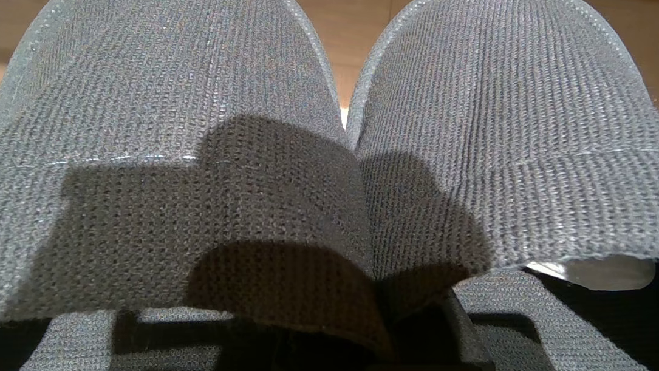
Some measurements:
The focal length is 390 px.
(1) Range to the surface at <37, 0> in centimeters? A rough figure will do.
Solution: 60 centimeters
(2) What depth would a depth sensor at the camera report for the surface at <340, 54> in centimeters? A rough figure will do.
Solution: 62 centimeters
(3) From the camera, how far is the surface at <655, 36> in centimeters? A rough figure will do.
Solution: 64 centimeters
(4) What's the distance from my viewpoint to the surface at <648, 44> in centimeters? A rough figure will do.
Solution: 64 centimeters
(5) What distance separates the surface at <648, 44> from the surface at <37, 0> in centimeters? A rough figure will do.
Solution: 98 centimeters
